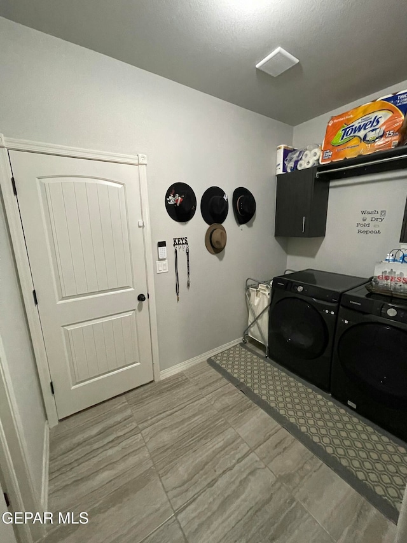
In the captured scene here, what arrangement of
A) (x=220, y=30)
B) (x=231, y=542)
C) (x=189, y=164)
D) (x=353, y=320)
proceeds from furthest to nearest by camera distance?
(x=189, y=164) > (x=353, y=320) > (x=220, y=30) > (x=231, y=542)

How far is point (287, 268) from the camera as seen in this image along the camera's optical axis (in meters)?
3.15

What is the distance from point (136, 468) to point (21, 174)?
6.81 feet

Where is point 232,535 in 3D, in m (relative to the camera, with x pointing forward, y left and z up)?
(1.08, -0.15, -1.35)

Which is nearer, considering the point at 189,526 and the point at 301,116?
the point at 189,526

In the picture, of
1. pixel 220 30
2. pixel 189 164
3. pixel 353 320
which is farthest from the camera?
pixel 189 164

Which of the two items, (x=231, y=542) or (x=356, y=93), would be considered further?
(x=356, y=93)

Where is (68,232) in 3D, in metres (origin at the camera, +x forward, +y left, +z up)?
(1.58, 1.01, 0.29)

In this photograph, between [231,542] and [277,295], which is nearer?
[231,542]

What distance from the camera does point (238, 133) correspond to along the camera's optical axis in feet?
7.58

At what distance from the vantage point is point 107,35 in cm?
140

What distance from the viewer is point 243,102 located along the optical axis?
7.22 ft

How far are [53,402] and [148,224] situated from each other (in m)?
1.63

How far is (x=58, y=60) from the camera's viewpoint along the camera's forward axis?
143 cm

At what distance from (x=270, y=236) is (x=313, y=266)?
69 centimetres

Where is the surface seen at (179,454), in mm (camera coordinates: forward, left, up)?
(1472, 166, -1269)

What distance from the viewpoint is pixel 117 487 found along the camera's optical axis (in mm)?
1293

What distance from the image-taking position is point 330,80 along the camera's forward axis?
1868mm

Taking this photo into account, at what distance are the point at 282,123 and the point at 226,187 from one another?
124cm

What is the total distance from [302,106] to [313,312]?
2.18 meters

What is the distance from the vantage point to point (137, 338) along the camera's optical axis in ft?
6.63

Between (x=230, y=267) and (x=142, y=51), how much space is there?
1984mm

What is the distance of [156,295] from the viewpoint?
206 centimetres
